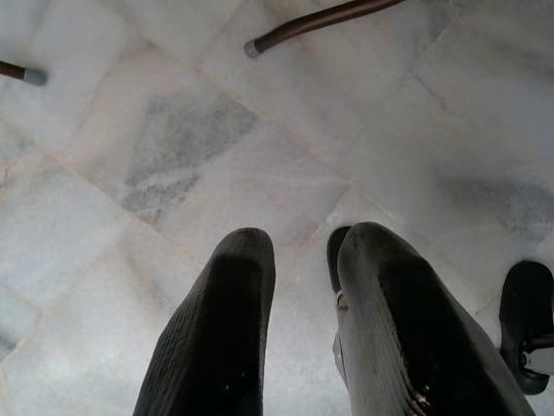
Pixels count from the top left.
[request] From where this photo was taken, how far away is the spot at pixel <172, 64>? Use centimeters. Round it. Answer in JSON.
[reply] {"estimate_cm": 68}
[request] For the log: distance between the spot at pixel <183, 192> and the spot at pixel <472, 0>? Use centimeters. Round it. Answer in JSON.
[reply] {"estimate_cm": 54}
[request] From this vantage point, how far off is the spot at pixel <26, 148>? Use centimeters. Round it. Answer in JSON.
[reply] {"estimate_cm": 70}
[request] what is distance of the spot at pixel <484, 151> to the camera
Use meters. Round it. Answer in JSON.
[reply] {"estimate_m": 0.64}
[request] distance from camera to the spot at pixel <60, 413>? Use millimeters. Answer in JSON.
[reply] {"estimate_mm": 686}
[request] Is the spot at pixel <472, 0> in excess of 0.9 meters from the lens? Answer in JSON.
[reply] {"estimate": false}
